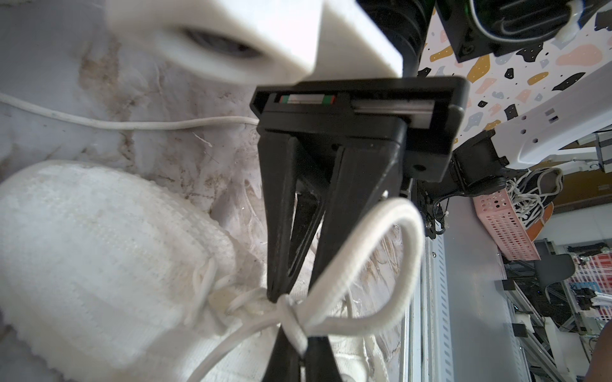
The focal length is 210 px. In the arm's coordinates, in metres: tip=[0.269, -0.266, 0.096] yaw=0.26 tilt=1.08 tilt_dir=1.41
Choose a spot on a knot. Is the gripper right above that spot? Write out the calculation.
Knot: pixel (290, 319)
Going straight down, the gripper lands at: (302, 320)
Offset right in the image: about -0.016 m
Offset up in the image: about 0.001 m
Image right, in the arm's axes = (cos(yaw), sin(yaw)) = (cos(0.26), sin(0.26)) = (0.966, 0.257)
Image up, in the arm's axes = (-sin(yaw), cos(yaw)) = (-0.257, 0.966)
Move = offset right * image right + offset up * image up = -0.016 * (0.966, 0.257) + 0.001 * (-0.257, 0.966) = (-0.016, -0.003) m
Goal = tip + move = (0.269, -0.266) + (-0.016, -0.003) = (0.253, -0.269) m
Distance to move = sqrt((-0.016)^2 + (-0.003)^2) = 0.016 m
Lined up (within 0.02 m)? 0.016 < 0.02, so yes
